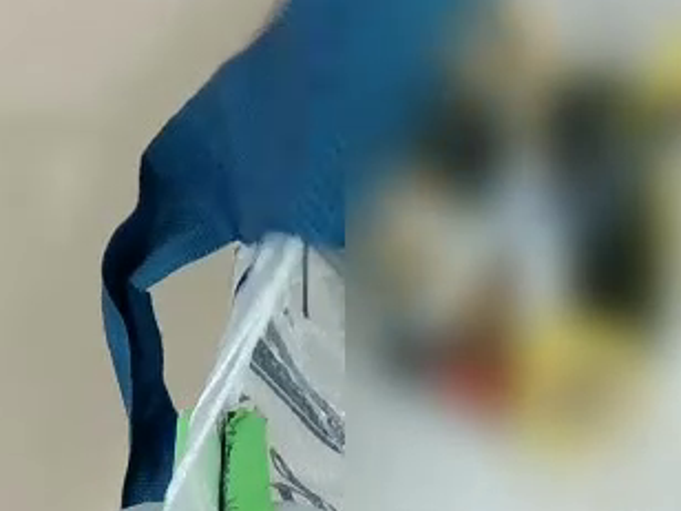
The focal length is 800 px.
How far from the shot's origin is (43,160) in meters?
0.35

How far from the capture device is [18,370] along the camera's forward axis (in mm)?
356

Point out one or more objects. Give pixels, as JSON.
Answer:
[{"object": "navy handle", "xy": [184, 240]}]

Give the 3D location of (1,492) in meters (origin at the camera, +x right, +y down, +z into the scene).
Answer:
(-0.166, 0.118, 0.358)

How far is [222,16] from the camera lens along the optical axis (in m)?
0.36

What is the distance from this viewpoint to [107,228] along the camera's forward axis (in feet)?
1.17

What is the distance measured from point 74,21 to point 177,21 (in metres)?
0.05

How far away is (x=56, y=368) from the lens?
359 millimetres

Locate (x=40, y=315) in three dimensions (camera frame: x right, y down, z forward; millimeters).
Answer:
(-140, 28, 356)

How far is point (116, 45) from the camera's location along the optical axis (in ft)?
1.15

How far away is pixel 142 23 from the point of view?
13.85 inches

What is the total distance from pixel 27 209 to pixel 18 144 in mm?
30

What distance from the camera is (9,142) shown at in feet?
1.14
